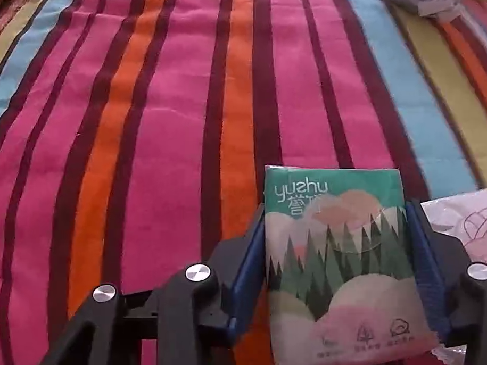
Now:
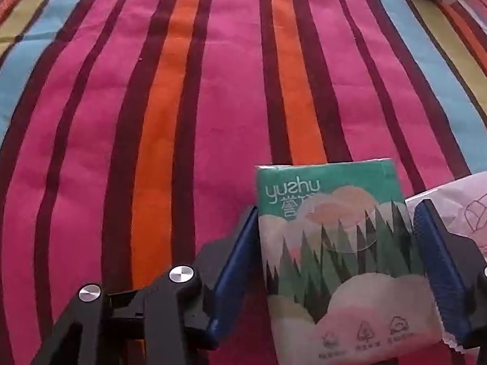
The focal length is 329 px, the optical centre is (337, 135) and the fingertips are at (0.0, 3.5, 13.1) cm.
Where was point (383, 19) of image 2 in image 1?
[362, 51]
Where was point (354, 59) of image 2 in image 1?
[316, 115]
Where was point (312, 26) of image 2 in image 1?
[271, 73]
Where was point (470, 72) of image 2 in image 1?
[466, 110]
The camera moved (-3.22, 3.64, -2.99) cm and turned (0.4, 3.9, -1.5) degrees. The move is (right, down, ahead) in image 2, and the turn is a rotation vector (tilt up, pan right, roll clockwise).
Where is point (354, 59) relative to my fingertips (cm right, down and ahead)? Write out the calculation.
Match in image 1: (316, 115)
Lens distortion: small
Corrected for the turn = (316, 115) rotated by (-0.4, -3.9, 1.5) degrees = (294, 116)
Disparity in x = 294 − 354 = -60 px
Pixels from centre = 294 − 337 = -43 px
Depth = (focal length × move right − pixels from centre × move ahead) ÷ disparity = (329 × (-3.22) − (-43) × (-2.99)) ÷ (-60) = (-1059.38 − 128.57) ÷ (-60) = -1187.95 ÷ (-60) = 19.8 cm
Right of the camera = (x − centre x) × depth ÷ focal length = (354 − 337) × 19.8 ÷ 329 = 1.0 cm
Down from the camera = (y − centre y) × depth ÷ focal length = (59 − 135) × 19.8 ÷ 329 = -4.6 cm
From the fingertips = (right, down, depth) − fingertips = (1.0, -4.6, 19.8) − (0.0, 3.5, 13.1) = (1.0, -8.1, 6.7) cm
If I closed now, would that point be between the fingertips? no
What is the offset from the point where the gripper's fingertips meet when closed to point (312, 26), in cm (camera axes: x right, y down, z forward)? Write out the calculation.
Match in image 1: (271, 73)
Lens distortion: small
Corrected for the turn = (271, 73) rotated by (-0.4, -3.9, 1.5) degrees = (249, 72)
Disparity in x = 249 − 312 = -63 px
Pixels from centre = 249 − 337 = -88 px
Depth = (focal length × move right − pixels from centre × move ahead) ÷ disparity = (329 × (-3.22) − (-88) × (-2.99)) ÷ (-63) = (-1059.38 − 263.12) ÷ (-63) = -1322.5 ÷ (-63) = 21.0 cm
Right of the camera ≈ -1.7 cm
Down from the camera ≈ -7.2 cm
From the fingertips = (right, down, depth) − fingertips = (-1.7, -7.2, 21.0) − (0.0, 3.5, 13.1) = (-1.7, -10.7, 7.9) cm
If I closed now, would that point be between the fingertips? no
